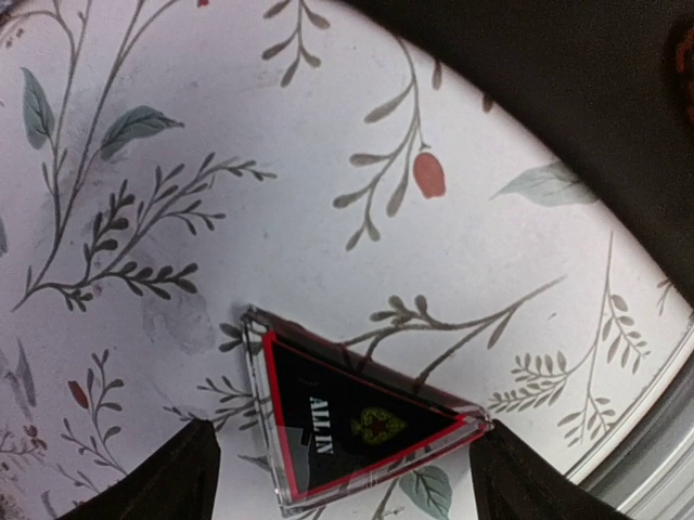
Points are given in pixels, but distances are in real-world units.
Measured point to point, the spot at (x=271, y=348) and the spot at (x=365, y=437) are 3.4 centimetres apart.
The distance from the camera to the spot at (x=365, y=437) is 8.9 centimetres.
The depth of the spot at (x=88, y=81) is 8.0 centimetres.
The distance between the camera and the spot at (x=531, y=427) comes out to 9.3 centimetres.
